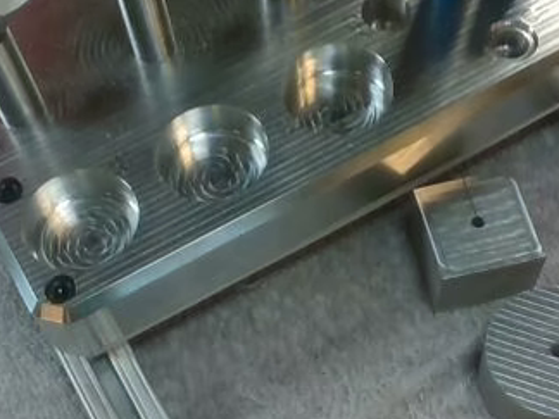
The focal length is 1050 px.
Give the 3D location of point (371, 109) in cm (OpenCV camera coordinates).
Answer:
(3.3, -3.6, 38.4)

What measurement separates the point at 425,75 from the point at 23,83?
14.4 centimetres

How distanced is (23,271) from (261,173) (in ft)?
0.293

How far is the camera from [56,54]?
0.405 metres

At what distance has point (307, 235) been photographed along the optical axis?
0.391 metres

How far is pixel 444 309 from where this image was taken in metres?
0.398

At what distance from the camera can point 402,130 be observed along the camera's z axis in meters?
0.378

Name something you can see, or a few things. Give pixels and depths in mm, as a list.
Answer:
- square block (475, 240): 384 mm
- round disc (552, 364): 358 mm

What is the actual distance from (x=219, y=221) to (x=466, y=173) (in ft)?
0.387

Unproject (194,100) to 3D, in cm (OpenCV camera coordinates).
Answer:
(-3.1, -4.0, 39.0)

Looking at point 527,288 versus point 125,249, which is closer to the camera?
point 125,249

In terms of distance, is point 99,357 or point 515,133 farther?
point 515,133

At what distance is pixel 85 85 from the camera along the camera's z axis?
0.396 meters

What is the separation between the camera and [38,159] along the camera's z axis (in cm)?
38.1

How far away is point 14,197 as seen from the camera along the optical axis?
37.3 centimetres

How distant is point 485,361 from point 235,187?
0.352 ft

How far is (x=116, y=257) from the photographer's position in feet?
1.181

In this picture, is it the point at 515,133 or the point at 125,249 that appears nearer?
the point at 125,249
